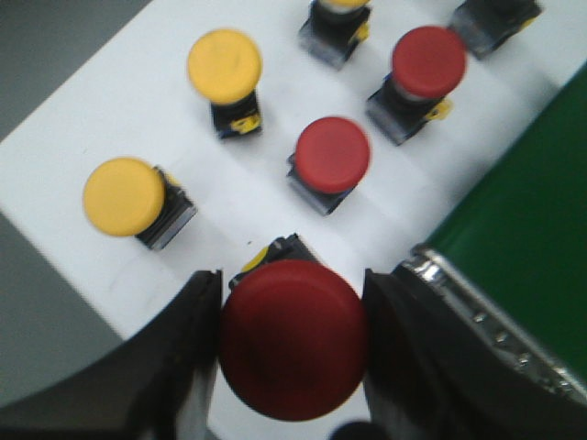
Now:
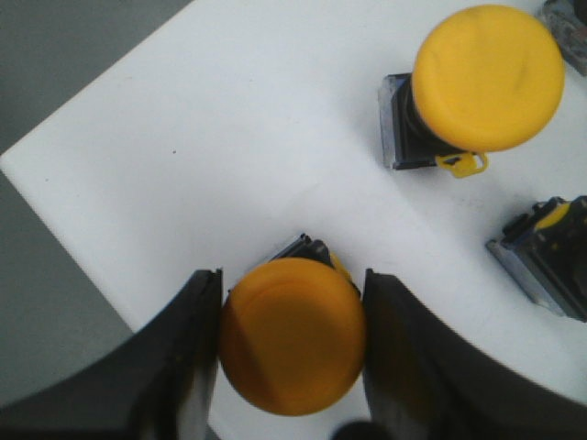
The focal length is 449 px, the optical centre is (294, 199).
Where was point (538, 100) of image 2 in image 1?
[247, 73]
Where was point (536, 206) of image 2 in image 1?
hidden
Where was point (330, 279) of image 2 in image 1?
[148, 172]
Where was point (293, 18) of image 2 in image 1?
[154, 60]
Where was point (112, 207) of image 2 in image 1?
[44, 189]
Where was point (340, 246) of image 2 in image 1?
[198, 195]
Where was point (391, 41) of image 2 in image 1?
hidden
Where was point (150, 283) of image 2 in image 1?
[73, 235]
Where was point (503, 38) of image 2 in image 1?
[226, 46]
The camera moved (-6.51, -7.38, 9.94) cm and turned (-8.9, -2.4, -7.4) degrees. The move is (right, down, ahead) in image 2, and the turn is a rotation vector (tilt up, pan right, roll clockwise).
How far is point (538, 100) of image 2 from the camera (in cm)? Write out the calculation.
In image 1: (247, 73)
Lens distortion: small
Without the rotation = (247, 73) rotated by (8.9, 2.4, 7.4) degrees = (286, -10)
Disparity in x = 286 - 538 = -252 px
Pixels from centre = 286 - 294 = -8 px
Depth = (focal length * move right - pixels from centre * move ahead) / disparity = (449 * (-6.51) - (-8) * 9.94) / (-252) = (-2922.99 - (-79.52)) / (-252) = -2843.47 / (-252) = 11.3 cm
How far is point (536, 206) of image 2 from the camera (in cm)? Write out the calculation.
In image 1: hidden, so can't triangulate
Depth ~ 18.5 cm
